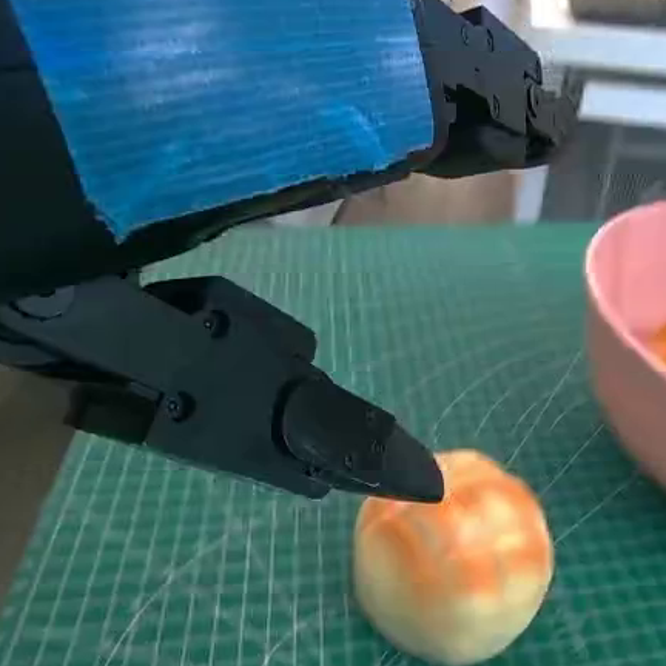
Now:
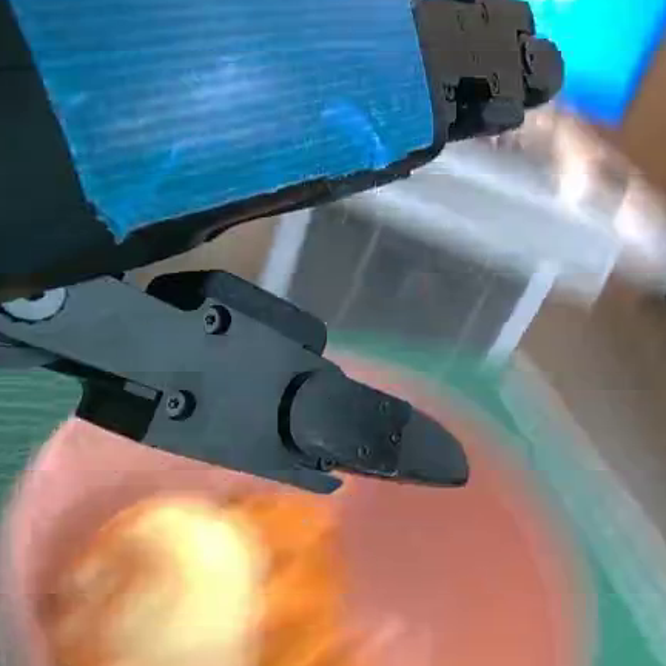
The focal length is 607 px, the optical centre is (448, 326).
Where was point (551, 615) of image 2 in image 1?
out of view
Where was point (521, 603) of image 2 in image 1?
out of view
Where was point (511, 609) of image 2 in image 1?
out of view
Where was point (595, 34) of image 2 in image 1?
out of view
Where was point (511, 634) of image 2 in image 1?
out of view
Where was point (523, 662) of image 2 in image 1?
out of view
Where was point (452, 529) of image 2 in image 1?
out of view
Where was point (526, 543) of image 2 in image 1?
out of view
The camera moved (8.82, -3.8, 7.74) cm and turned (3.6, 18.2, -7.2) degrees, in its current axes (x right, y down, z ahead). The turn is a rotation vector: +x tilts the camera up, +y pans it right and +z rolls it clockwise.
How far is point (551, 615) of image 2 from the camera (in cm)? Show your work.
Match in image 1: out of view, so can't triangulate
Estimated depth ≈ 22.6 cm
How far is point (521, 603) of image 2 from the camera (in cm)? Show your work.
Match in image 1: out of view, so can't triangulate
Estimated depth ≈ 23.9 cm
